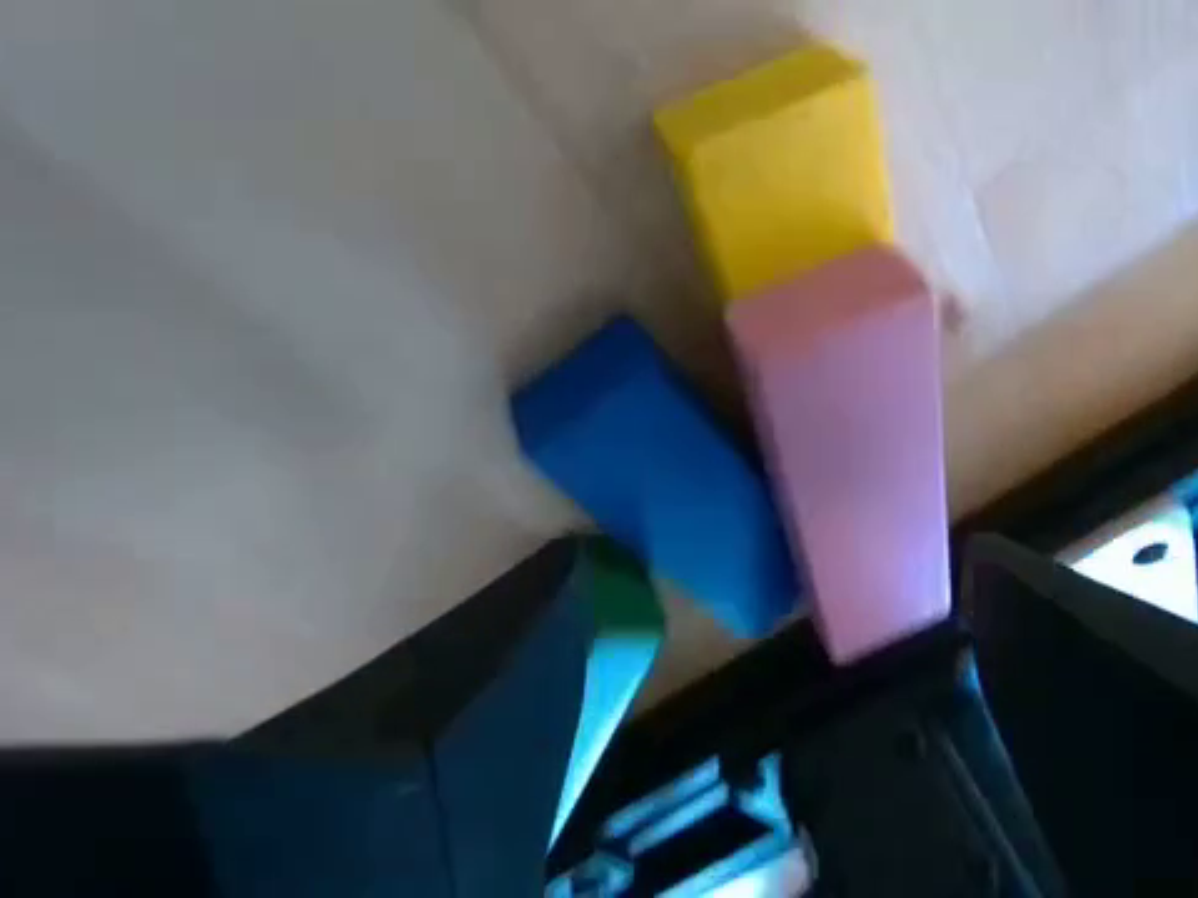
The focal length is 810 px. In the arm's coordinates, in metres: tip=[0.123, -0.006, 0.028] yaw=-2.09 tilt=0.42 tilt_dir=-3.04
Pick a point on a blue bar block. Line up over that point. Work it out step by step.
Blue bar block: at (620, 435)
Going straight down, the gripper lands at: (722, 471)
Error right in the picture ≈ -0.015 m
Error up in the picture ≈ 0.011 m
Picture right, in the arm's axes = (cos(yaw), sin(yaw)) = (cos(-2.09), sin(-2.09)) = (-0.496, -0.868)
Picture up, in the arm's axes = (-sin(yaw), cos(yaw)) = (0.868, -0.496)
Move = error right * picture right + error up * picture up = -0.015 * (-0.496, -0.868) + 0.011 * (0.868, -0.496) = (0.017, 0.008) m
New position = tip + move = (0.123, -0.006) + (0.017, 0.008) = (0.140, 0.002) m
Distance to move = sqrt(0.017^2 + 0.008^2) = 0.019 m
Already lined up (within 0.02 m)? 0.019 < 0.02, so yes
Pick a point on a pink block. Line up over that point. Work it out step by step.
Pink block: at (834, 335)
Going straight down, the gripper lands at: (722, 471)
Error right in the picture ≈ 0.010 m
Error up in the picture ≈ 0.031 m
Picture right, in the arm's axes = (cos(yaw), sin(yaw)) = (cos(-2.09), sin(-2.09)) = (-0.496, -0.868)
Picture up, in the arm's axes = (-sin(yaw), cos(yaw)) = (0.868, -0.496)
Move = error right * picture right + error up * picture up = 0.010 * (-0.496, -0.868) + 0.031 * (0.868, -0.496) = (0.022, -0.024) m
New position = tip + move = (0.123, -0.006) + (0.022, -0.024) = (0.145, -0.030) m
Distance to move = sqrt(0.022^2 + (-0.024)^2) = 0.033 m
Already lined up (within 0.02 m)? 0.033 >= 0.02, so no
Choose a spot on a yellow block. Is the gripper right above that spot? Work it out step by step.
Yellow block: at (774, 135)
Going straight down, the gripper lands at: (722, 471)
Error right in the picture ≈ 0.005 m
Error up in the picture ≈ 0.052 m
Picture right, in the arm's axes = (cos(yaw), sin(yaw)) = (cos(-2.09), sin(-2.09)) = (-0.496, -0.868)
Picture up, in the arm's axes = (-sin(yaw), cos(yaw)) = (0.868, -0.496)
Move = error right * picture right + error up * picture up = 0.005 * (-0.496, -0.868) + 0.052 * (0.868, -0.496) = (0.043, -0.030) m
New position = tip + move = (0.123, -0.006) + (0.043, -0.030) = (0.166, -0.036) m
Distance to move = sqrt(0.043^2 + (-0.030)^2) = 0.052 m
Lined up (within 0.02 m)? 0.052 >= 0.02, so no
